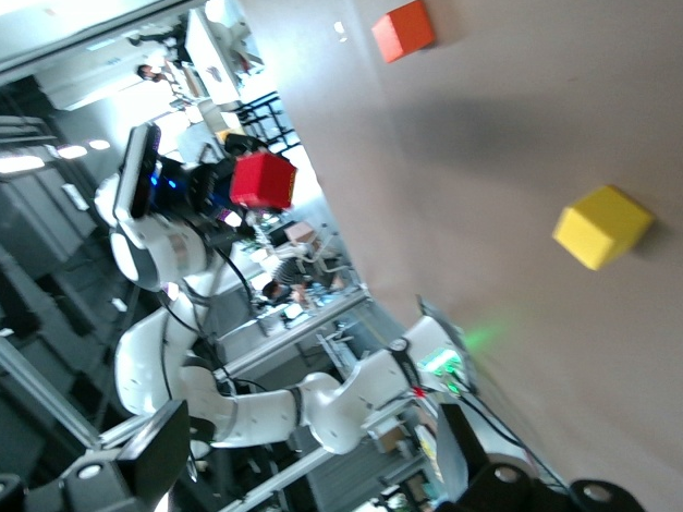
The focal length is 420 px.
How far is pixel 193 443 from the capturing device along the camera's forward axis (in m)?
0.784

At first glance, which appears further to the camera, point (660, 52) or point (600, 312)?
point (600, 312)

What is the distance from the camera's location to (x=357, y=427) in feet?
3.064

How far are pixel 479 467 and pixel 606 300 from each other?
0.431 m

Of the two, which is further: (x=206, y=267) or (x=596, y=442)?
(x=596, y=442)

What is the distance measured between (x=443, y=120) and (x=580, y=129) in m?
0.222

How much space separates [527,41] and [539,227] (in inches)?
8.30

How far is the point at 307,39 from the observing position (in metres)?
0.894

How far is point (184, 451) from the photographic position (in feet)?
0.480

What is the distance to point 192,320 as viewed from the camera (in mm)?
657

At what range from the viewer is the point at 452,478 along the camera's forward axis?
12.5 cm

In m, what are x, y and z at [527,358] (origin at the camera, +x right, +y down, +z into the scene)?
(0.311, 0.172, 0.696)

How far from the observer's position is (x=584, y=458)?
686 millimetres

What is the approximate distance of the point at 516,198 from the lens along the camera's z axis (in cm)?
51.5

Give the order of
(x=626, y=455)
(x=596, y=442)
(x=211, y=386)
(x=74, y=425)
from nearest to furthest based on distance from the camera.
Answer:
(x=626, y=455) < (x=596, y=442) < (x=211, y=386) < (x=74, y=425)

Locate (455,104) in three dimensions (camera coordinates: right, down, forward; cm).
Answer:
(14.5, -19.3, 53.4)

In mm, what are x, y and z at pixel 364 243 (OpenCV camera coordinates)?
(71, -39, 1308)

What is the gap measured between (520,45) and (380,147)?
0.438 metres

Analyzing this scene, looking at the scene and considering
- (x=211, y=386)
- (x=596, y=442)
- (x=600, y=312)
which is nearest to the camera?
(x=600, y=312)

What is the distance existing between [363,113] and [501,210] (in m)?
0.383

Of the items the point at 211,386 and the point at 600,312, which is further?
the point at 211,386

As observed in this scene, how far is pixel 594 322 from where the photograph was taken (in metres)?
0.497

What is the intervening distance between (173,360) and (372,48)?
59.8 cm
